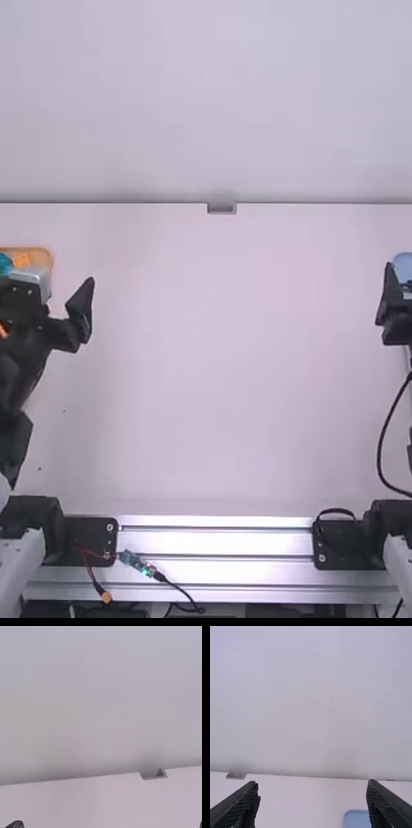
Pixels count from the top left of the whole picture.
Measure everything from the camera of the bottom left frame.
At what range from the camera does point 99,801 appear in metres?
0.495

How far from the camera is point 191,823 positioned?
0.453m

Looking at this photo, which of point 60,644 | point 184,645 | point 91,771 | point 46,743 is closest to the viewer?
point 60,644

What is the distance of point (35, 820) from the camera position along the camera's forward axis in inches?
17.52

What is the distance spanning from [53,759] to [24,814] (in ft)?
0.447

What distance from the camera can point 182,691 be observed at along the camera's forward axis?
0.528 meters

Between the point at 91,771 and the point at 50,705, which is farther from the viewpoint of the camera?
the point at 91,771

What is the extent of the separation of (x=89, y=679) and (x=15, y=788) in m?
0.280

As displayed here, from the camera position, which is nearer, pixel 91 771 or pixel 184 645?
pixel 184 645

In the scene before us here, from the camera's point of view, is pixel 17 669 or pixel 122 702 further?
pixel 122 702

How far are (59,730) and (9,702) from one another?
0.367 ft

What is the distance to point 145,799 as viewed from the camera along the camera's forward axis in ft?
1.654

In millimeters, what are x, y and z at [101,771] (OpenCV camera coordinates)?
(2, 109, 589)

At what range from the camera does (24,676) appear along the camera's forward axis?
45.0 centimetres

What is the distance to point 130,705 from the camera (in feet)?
1.704

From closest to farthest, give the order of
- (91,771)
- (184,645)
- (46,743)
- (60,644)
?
(60,644), (184,645), (46,743), (91,771)

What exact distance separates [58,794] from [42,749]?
4.02 inches

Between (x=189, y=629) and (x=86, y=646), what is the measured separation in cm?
19.7

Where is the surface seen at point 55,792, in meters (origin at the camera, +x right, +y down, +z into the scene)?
(-0.098, 0.141, 0.512)

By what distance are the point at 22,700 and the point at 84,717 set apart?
127mm

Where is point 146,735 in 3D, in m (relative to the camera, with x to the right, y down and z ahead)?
(0.107, 0.020, 0.565)

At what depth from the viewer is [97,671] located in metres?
0.471

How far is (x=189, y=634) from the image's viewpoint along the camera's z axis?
1.543 feet
